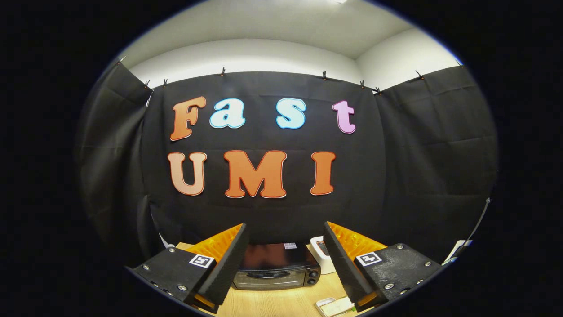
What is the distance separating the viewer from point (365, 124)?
93.7 centimetres

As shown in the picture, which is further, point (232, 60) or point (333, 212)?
point (232, 60)

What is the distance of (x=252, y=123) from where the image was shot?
80.7 centimetres

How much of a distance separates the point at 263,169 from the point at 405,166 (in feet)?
3.250

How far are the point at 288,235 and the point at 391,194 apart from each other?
0.811m

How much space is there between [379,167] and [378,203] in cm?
30.9

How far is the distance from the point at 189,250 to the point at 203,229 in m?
0.885

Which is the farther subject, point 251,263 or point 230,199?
point 230,199

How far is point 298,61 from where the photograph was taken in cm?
117.1

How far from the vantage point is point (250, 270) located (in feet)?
1.029

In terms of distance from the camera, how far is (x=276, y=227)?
756 mm

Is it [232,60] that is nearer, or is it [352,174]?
[352,174]

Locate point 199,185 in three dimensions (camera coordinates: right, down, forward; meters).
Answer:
(-0.467, 0.171, 0.734)

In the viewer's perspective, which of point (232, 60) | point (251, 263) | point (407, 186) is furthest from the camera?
point (232, 60)

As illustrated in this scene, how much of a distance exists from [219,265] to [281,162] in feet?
2.408

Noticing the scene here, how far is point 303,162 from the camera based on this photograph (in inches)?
32.18

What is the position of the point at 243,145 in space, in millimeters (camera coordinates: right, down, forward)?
(-206, -83, 784)

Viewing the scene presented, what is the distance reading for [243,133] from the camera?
793mm

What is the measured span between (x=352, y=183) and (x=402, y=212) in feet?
1.703

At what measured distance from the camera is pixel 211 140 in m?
0.770

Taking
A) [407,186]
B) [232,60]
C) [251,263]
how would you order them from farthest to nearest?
[232,60], [407,186], [251,263]

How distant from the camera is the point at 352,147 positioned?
2.904ft

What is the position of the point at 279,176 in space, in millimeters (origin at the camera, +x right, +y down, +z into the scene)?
(-10, 113, 783)
